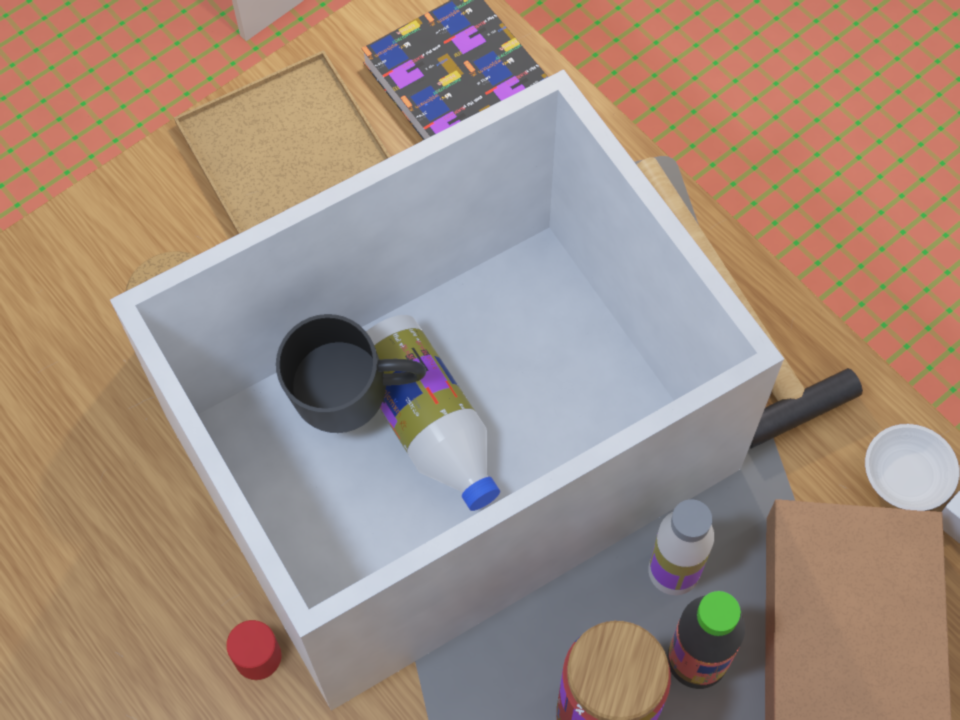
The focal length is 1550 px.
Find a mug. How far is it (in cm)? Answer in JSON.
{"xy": [337, 373], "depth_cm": 129.9}
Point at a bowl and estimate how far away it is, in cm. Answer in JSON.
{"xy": [912, 467], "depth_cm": 132.9}
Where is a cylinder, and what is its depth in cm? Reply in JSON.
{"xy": [253, 650], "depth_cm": 122.6}
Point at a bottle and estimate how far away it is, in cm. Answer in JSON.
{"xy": [682, 548], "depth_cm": 119.2}
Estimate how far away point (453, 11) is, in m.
1.513
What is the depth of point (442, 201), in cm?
128.2
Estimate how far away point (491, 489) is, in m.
1.272
